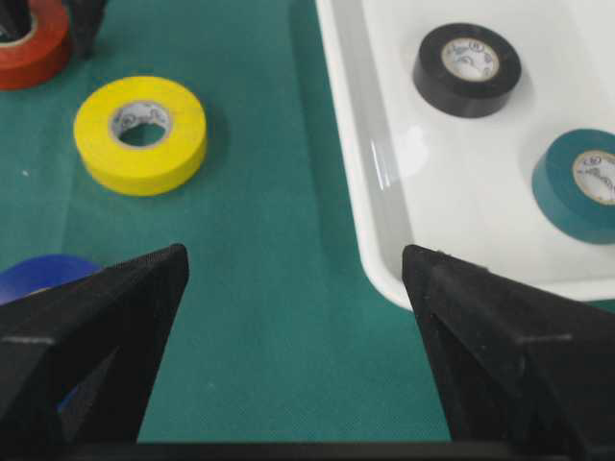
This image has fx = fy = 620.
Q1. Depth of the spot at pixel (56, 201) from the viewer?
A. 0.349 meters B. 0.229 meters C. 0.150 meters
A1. A. 0.349 meters

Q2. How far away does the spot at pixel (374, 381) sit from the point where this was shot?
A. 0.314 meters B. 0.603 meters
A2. A. 0.314 meters

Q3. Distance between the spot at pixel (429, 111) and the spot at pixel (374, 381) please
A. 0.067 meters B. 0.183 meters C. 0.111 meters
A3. B. 0.183 meters

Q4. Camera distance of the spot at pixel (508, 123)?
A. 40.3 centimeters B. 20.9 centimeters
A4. A. 40.3 centimeters

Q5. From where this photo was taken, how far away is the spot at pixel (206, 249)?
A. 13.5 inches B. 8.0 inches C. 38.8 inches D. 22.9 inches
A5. A. 13.5 inches

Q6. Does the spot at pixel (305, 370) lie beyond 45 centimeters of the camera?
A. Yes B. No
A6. B. No

